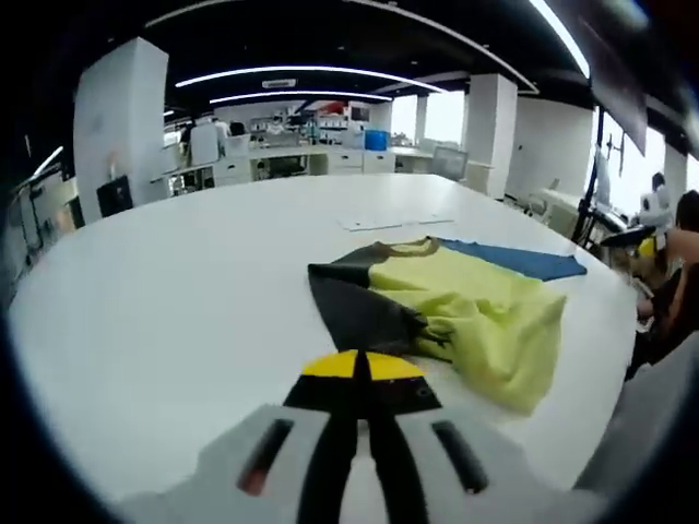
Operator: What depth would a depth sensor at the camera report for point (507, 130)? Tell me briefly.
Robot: Somewhere near 3.23 m.
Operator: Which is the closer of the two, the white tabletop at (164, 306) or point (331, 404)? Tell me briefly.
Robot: It's point (331, 404).
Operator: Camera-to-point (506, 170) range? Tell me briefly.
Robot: The depth is 3.67 m.
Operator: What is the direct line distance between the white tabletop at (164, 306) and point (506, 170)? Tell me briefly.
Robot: Just about 5.03 m.
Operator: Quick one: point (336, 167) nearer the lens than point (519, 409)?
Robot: No
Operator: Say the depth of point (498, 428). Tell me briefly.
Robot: Point (498, 428) sits about 0.14 m away.
